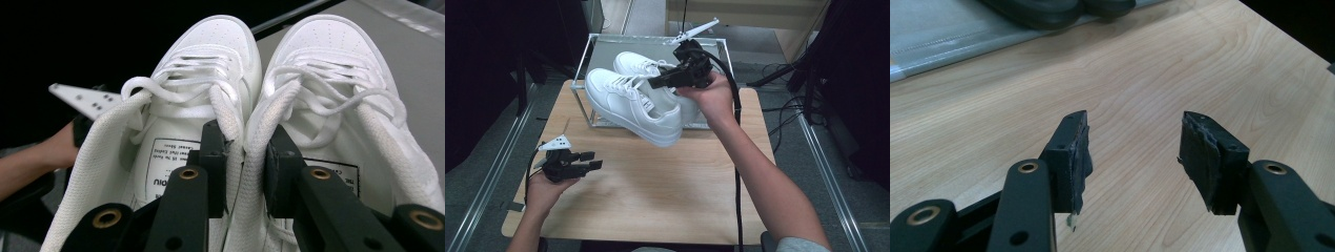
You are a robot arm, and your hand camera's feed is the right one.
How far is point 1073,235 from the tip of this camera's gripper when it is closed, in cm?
9.4

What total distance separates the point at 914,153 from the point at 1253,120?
341 millimetres

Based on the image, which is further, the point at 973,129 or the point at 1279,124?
the point at 1279,124

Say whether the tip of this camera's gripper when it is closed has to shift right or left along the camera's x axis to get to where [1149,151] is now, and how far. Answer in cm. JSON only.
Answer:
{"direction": "right", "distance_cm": 2.5}

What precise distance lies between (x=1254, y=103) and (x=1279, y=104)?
1.84 inches

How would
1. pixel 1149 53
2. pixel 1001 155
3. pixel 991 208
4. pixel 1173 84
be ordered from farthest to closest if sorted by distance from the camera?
1. pixel 1149 53
2. pixel 1173 84
3. pixel 1001 155
4. pixel 991 208

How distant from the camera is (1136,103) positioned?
24.5cm

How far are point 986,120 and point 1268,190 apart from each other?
19.3 centimetres

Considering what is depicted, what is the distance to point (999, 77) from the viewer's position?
0.214 meters

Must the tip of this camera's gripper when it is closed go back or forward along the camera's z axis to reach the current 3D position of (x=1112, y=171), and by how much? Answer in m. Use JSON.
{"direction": "forward", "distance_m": 0.081}

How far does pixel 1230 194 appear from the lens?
0.079 meters

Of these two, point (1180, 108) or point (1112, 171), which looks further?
point (1180, 108)

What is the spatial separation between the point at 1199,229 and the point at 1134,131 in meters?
0.102

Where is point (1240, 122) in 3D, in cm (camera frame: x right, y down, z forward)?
(15.5, -0.5, 27.6)

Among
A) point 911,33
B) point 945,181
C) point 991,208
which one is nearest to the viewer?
point 991,208

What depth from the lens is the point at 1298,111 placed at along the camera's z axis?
1.071ft

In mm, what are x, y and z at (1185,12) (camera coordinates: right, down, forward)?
(131, -204, 406)

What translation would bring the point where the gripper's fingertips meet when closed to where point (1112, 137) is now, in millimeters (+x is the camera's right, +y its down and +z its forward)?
(-9, 8, 101)

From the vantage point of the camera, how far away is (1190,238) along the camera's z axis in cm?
17.9

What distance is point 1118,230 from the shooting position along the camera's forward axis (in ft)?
0.548

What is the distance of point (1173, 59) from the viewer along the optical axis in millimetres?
311

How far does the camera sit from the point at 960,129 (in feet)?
0.579

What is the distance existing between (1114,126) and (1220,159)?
14.8 cm

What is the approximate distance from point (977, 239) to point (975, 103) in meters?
0.160

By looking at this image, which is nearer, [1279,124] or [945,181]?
[945,181]

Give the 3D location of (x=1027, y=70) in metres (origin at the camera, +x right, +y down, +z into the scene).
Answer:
(-0.086, -0.057, 0.229)

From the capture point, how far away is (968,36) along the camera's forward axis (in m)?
0.224
